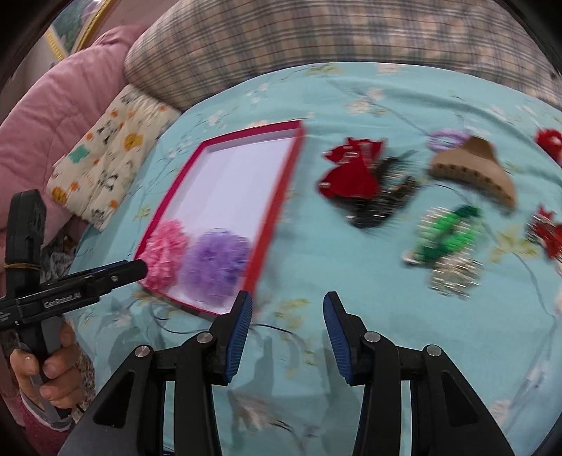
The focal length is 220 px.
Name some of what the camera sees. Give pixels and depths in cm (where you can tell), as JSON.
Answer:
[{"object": "black comb", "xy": [383, 207], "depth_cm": 20.8}, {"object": "purple hair tie", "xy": [446, 139]}, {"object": "printed cushion", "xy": [109, 147], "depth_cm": 41.8}, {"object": "plaid pillow", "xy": [316, 42]}, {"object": "red bow clip", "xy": [351, 172], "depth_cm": 21.6}]

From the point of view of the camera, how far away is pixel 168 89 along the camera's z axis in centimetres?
46.5

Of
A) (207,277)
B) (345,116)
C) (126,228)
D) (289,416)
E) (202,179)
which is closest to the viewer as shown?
(289,416)

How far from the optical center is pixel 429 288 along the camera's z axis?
14.1cm

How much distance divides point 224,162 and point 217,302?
0.755ft

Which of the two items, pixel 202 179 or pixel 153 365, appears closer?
pixel 153 365

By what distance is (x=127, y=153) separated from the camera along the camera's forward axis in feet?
1.505

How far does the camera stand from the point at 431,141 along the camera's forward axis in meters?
0.206

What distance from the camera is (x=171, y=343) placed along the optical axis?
0.189 meters

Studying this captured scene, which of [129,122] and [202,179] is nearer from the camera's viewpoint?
[202,179]

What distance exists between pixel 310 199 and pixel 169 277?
0.190m

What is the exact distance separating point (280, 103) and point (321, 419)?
0.450 meters

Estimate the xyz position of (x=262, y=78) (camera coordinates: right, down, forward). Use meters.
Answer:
(-0.046, -0.369, 0.388)

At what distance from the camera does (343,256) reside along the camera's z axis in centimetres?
20.0

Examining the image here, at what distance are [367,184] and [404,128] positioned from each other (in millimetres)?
141

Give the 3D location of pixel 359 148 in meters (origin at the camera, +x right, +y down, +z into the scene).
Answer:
(0.092, -0.112, 0.236)

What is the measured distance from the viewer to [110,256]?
0.341 m

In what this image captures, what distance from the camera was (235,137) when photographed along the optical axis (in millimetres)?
336
